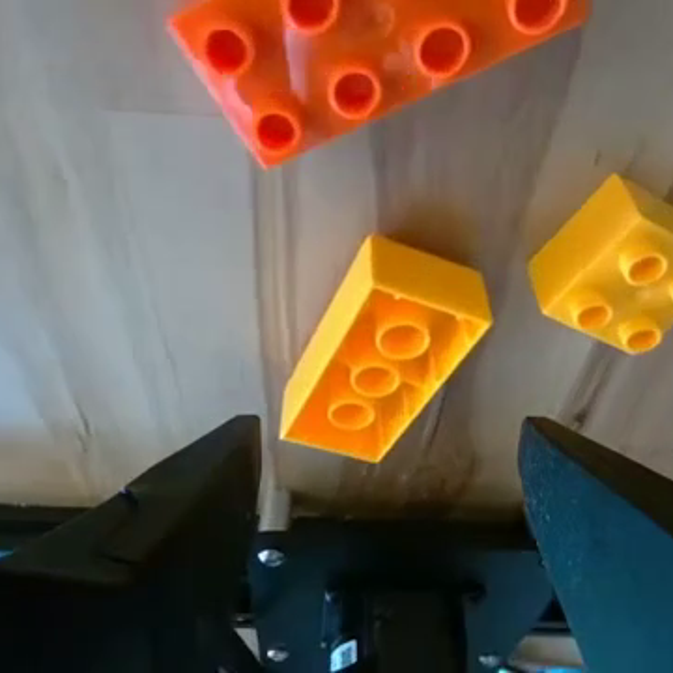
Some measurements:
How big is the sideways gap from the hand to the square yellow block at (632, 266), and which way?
right by 52 millimeters
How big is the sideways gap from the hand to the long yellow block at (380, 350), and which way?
left by 2 millimeters
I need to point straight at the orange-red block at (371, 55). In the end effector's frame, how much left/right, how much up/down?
left by 6 millimeters / up by 66 millimeters
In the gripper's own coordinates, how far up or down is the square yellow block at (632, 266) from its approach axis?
up by 26 millimeters
